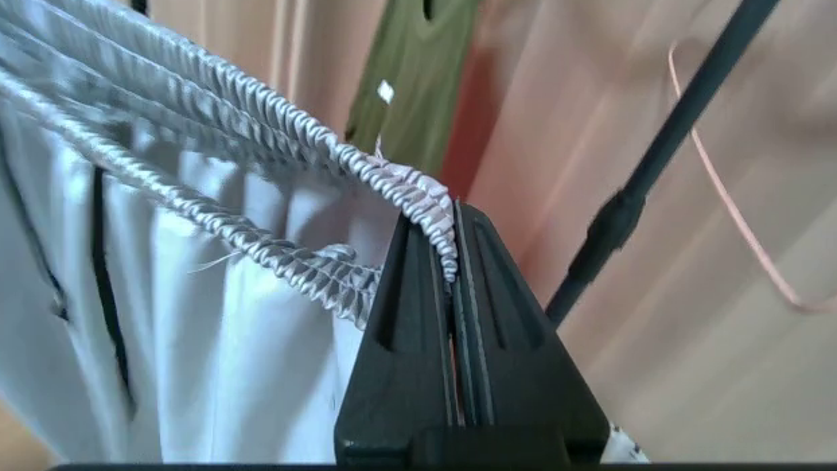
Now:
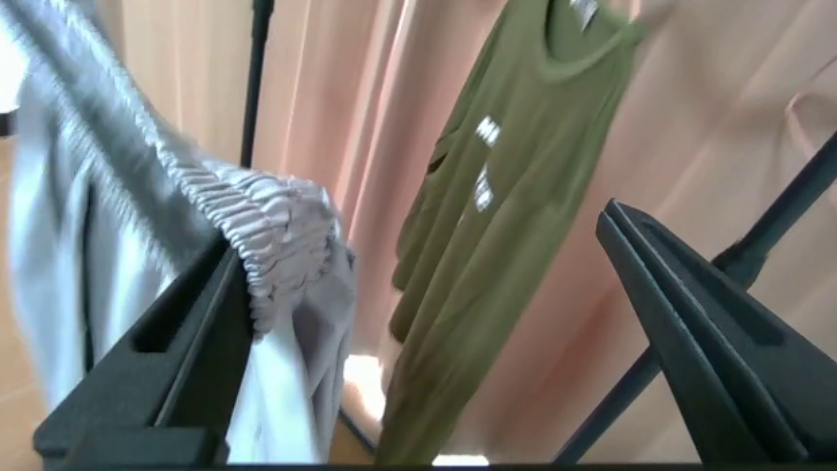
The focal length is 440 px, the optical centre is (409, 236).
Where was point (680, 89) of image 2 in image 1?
[575, 39]
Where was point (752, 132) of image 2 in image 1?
[642, 78]
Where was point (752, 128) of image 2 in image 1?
[642, 74]
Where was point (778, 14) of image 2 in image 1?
out of view
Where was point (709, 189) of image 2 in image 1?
[610, 136]
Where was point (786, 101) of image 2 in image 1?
[667, 48]
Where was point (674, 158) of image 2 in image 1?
[576, 108]
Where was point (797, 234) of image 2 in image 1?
[687, 173]
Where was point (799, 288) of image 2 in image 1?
[693, 222]
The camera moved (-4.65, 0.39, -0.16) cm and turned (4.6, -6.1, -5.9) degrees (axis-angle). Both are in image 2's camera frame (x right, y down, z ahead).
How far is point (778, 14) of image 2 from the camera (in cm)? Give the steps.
Match in image 1: out of view, so can't triangulate
Estimated depth ≈ 44.1 cm
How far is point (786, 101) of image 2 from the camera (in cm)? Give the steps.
Match in image 1: (667, 48)
Lens distortion: small
Without the rotation = (667, 48) rotated by (-4.6, 6.1, 5.9) degrees = (743, 107)
Parallax in x = 743 - 786 = -43 px
Pixels from centre = 743 - 409 = 334 px
Depth = (focal length × move right - pixels from centre × move ahead) / parallax = (440 × (-4.65) - 334 × (-0.16)) / (-43) = (-2046 - (-53.44)) / (-43) = -1992.56 / (-43) = 46.3 cm
